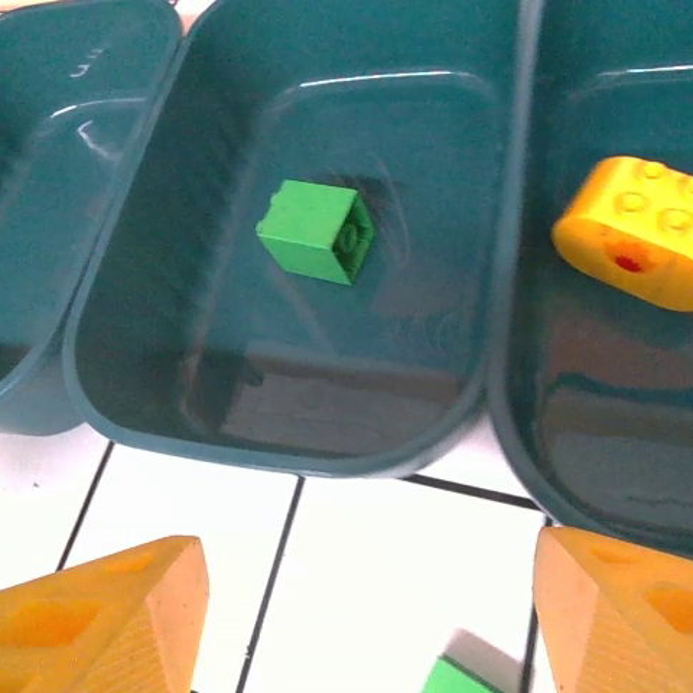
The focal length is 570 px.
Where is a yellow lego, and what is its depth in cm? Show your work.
Pixel: (656, 231)
Opposite edges: (625, 292), (681, 171)
Size in the image = sqrt((681 - 625)**2 + (292 - 171)**2) = 133 px
Real size ~ 4.8 cm
Distance = focal length * real size / size in the image = 570 * 4.8 / 133 = 20.6 cm
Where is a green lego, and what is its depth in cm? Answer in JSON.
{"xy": [315, 231], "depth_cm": 24.6}
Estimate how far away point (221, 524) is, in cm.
24.1
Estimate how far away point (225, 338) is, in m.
0.274
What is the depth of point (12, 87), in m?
0.351
